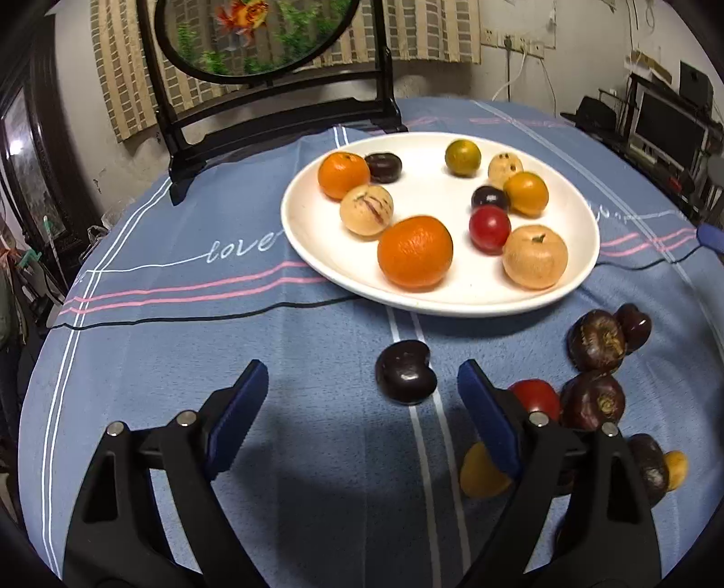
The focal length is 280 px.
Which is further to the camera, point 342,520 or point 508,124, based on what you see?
point 508,124

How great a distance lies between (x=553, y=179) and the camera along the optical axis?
206 mm

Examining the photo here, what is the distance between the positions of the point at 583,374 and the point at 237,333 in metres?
0.198

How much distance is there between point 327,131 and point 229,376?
37.3 cm

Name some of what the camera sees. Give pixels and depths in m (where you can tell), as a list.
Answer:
- red tomato (535, 396): 0.096 m
- dark heart-shaped fruit (406, 371): 0.119 m
- black stand (271, 35)
- white plate (316, 235): 0.199 m
- monitor (669, 121)

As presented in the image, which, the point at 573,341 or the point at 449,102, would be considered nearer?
the point at 573,341

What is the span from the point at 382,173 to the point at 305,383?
0.647ft

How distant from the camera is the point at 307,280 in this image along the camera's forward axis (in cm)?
17.7

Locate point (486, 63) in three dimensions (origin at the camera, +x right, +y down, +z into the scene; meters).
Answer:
(0.494, -0.883, 0.746)

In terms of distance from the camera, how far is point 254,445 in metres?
0.111

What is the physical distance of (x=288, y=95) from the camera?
2.671ft

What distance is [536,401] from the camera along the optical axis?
9.4 centimetres

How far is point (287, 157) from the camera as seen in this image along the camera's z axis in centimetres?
33.5

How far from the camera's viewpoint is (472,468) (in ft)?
0.289

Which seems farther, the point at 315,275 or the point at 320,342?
the point at 315,275

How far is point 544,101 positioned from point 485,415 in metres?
1.398

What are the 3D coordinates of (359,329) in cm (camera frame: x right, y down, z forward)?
(-0.1, 2.4, 15.4)

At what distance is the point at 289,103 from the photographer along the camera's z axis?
33.09 inches
